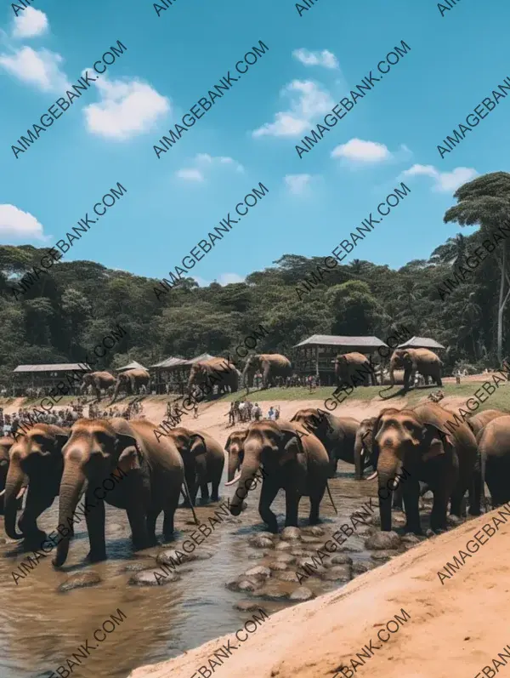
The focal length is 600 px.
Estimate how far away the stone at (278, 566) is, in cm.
1108.6
